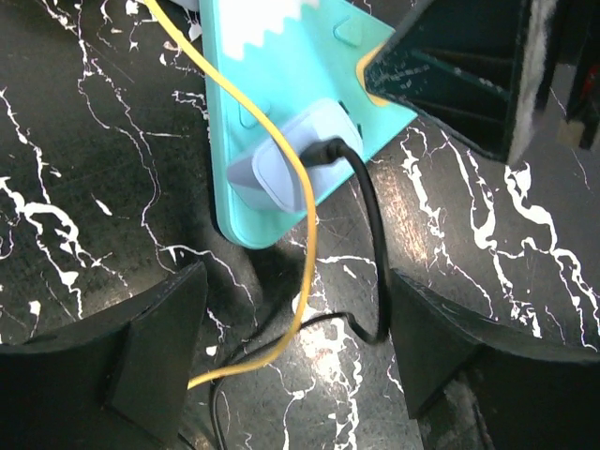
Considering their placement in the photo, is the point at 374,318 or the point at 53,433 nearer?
the point at 53,433

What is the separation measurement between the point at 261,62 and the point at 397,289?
115 millimetres

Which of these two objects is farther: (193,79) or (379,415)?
(379,415)

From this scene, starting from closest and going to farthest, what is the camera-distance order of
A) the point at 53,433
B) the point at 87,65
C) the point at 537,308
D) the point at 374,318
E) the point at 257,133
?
the point at 53,433
the point at 257,133
the point at 87,65
the point at 374,318
the point at 537,308

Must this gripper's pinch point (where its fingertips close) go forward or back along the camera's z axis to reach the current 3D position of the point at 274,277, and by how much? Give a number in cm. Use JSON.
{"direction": "forward", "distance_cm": 6.1}

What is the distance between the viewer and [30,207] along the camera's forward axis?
18.1cm

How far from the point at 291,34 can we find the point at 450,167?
13.4 centimetres

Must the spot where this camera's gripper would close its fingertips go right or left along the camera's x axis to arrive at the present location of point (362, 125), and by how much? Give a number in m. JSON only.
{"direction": "right", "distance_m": 0.033}

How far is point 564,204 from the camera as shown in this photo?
0.261m

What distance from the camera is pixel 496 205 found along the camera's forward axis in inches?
9.72

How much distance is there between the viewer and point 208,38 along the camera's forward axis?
0.160 m

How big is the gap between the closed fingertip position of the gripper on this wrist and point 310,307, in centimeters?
7.2

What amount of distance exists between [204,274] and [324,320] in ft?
0.311

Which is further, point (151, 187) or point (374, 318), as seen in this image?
point (374, 318)

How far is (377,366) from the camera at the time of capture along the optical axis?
22.5 cm

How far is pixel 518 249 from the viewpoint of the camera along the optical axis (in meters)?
0.251

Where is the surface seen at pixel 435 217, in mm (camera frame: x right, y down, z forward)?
(87, -7, 236)

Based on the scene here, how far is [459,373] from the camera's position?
82 mm

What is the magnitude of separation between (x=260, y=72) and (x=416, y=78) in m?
0.068

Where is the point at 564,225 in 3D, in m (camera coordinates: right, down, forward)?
(0.190, -0.002, 0.261)

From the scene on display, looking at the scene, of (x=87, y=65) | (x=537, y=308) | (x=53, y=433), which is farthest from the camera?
(x=537, y=308)

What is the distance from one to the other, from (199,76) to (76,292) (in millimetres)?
132

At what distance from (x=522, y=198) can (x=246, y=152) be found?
8.05 inches

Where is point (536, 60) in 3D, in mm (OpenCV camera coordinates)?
(64, -46, 98)

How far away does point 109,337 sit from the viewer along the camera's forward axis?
0.248 ft

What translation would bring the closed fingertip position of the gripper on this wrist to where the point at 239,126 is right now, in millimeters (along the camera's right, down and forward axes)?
(-26, -65, 13)

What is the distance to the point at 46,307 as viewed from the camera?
0.599 ft
